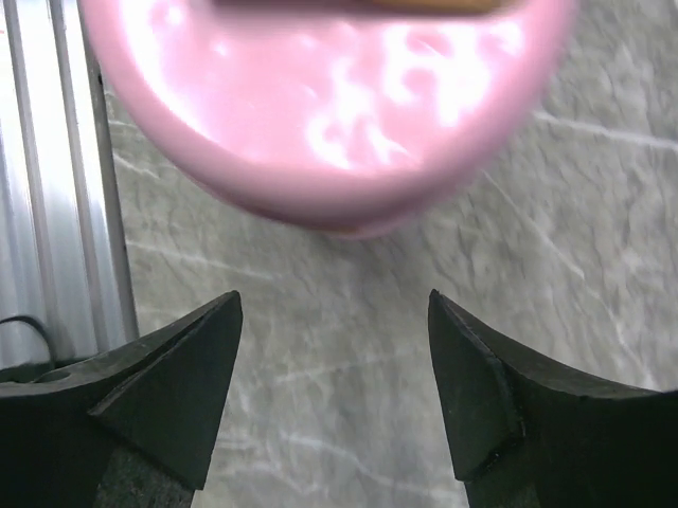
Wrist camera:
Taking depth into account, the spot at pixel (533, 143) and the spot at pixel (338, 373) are 17.5 cm apart.
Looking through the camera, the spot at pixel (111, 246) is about 25.2 cm away.
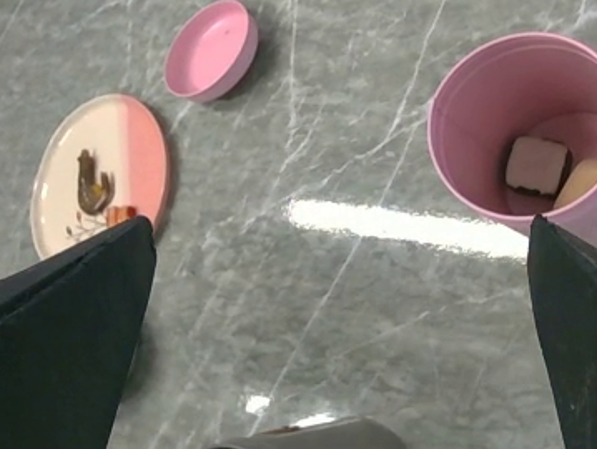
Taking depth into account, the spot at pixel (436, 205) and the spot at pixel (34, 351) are 44.2 cm apart.
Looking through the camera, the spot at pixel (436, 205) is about 51.8 cm away.
